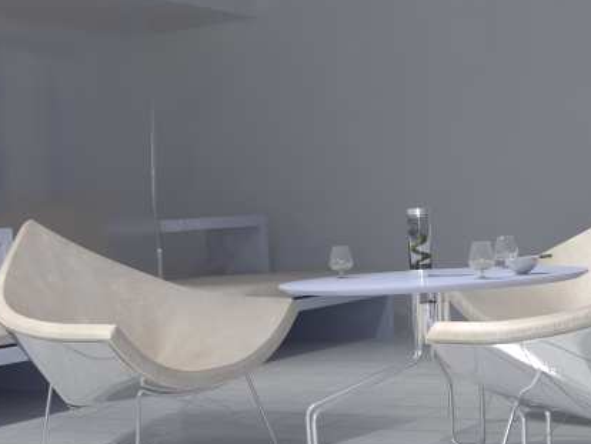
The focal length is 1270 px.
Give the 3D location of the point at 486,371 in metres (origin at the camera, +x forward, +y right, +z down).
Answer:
(2.70, 0.41, 0.32)

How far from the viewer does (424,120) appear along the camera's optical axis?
25.0 ft

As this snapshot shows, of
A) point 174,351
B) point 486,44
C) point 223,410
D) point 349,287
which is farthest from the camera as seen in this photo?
point 486,44

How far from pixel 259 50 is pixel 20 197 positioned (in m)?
2.74

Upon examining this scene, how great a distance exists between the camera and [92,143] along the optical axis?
5.64m

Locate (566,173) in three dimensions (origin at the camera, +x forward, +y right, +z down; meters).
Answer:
(7.19, 1.52, -0.27)

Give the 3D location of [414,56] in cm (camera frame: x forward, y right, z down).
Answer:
(765, 71, -98)

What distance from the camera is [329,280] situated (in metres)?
3.53

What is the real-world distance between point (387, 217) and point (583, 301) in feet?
11.3

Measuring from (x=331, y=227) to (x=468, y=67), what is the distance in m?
1.31

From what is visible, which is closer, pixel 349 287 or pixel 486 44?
pixel 349 287

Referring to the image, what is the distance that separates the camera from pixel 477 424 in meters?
4.14

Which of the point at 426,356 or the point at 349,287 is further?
the point at 426,356

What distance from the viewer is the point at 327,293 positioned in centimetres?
313

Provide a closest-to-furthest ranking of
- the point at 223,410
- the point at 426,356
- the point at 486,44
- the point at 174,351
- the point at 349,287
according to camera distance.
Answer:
the point at 349,287, the point at 174,351, the point at 223,410, the point at 426,356, the point at 486,44

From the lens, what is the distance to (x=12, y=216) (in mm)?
5909

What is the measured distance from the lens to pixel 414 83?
7.65 metres

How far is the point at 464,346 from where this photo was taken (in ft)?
8.68

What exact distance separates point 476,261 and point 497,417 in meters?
1.29

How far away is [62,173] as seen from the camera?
573 cm

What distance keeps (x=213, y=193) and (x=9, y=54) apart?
2.70m

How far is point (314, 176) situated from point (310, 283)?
461cm
